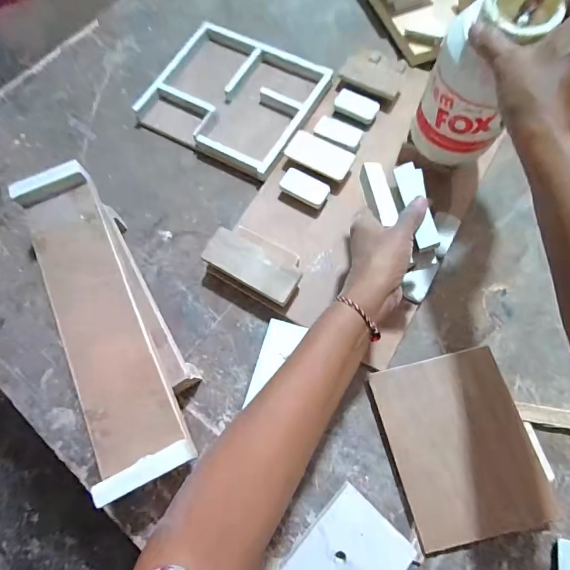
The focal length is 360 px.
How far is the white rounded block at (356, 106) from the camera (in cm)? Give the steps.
Endpoints: (335, 97), (376, 116)
True size ≈ 6.1 cm
Apparent size = √((376 − 335)² + (116 − 97)²) = 45 px
Distance = focal length × true size / apparent size = 360 × 6.1 / 45 = 48.8 cm
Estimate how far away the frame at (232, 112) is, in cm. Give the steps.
Endpoints: (166, 66), (300, 129)
True size ≈ 21.0 cm
Apparent size = √((300 − 166)² + (129 − 66)²) = 148 px
Distance = focal length × true size / apparent size = 360 × 21.0 / 148 = 51.1 cm
